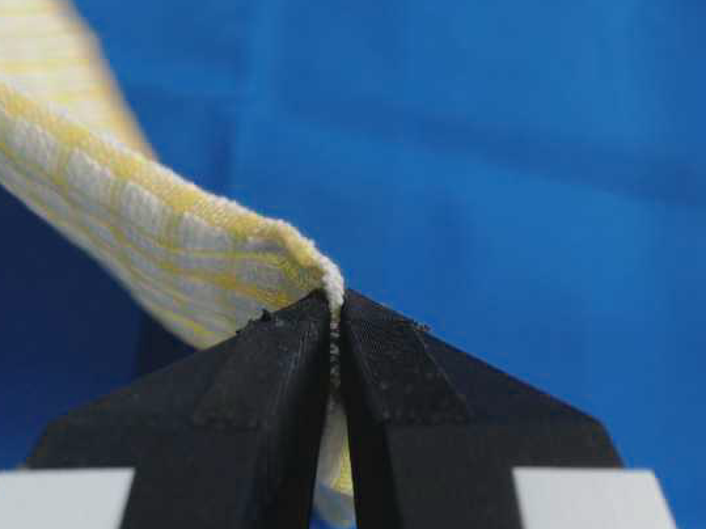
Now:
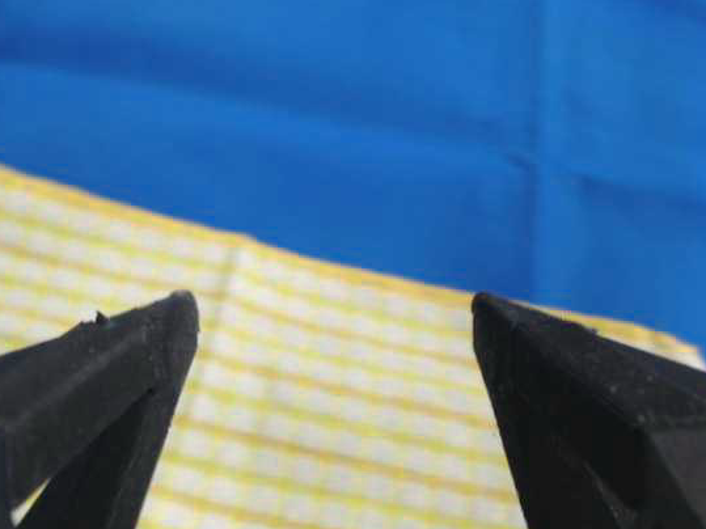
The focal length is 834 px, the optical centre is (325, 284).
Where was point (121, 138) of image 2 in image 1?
out of view
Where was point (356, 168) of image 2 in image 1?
out of view
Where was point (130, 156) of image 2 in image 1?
out of view
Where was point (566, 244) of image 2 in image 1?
out of view
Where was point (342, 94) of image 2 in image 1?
out of view
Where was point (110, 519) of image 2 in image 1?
on the gripper
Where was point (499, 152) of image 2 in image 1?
out of view
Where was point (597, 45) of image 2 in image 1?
out of view
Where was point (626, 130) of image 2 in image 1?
out of view
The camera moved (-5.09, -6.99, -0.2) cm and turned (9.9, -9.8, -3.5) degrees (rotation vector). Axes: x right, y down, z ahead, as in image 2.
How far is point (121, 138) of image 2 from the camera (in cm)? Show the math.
Match in image 1: out of view, so can't triangulate
Depth: about 36.5 cm
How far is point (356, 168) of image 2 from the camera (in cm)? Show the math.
Match in image 1: out of view, so can't triangulate
Depth: about 37.4 cm
